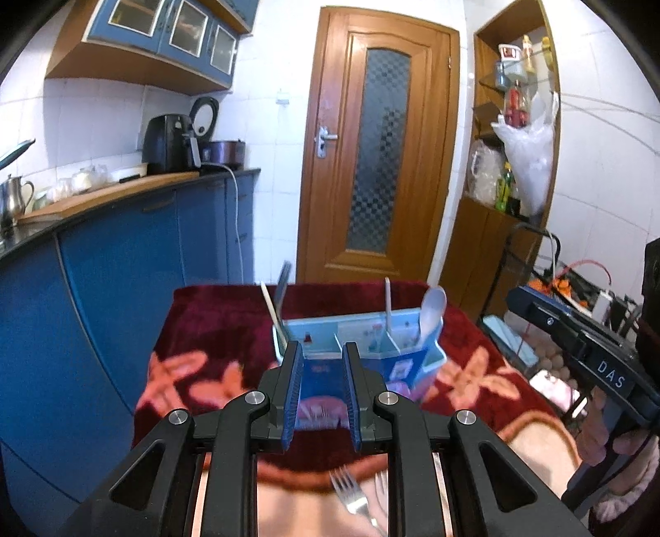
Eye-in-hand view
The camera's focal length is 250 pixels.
Question: How far away does the spot at (x=323, y=304) sit from the point where this was shot? (in cm) Tell me briefly.
Answer: Around 48.5 cm.

Question: Which is the far one, the spot at (x=352, y=293) or the spot at (x=353, y=191)? Answer in a sentence.
Answer: The spot at (x=353, y=191) lies farther out.

Question: what is distance of the spot at (x=350, y=239) to the camera
(in cm) Tell me briefly.
Answer: Roughly 153.0 cm from the viewpoint.

Question: The spot at (x=202, y=298) and the spot at (x=336, y=150): which one is nearer to the camera? Tell me briefly.
Answer: The spot at (x=202, y=298), it seems.

Question: Tell me the distance between the camera and the spot at (x=199, y=80). (in cm) Tell me briefly.
Answer: Somewhere near 88.3 cm.

